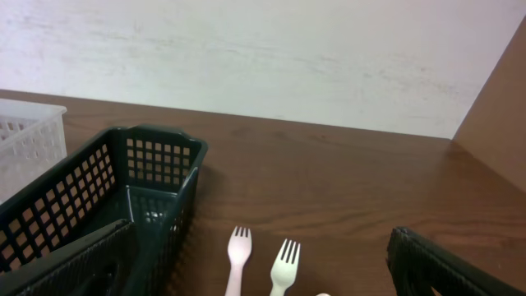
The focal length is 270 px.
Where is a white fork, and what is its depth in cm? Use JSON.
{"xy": [283, 270], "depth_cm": 28.0}
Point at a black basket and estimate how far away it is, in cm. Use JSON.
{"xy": [126, 178], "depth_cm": 34.7}
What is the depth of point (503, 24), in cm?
55.9
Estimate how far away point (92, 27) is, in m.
0.510
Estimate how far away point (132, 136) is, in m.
0.322
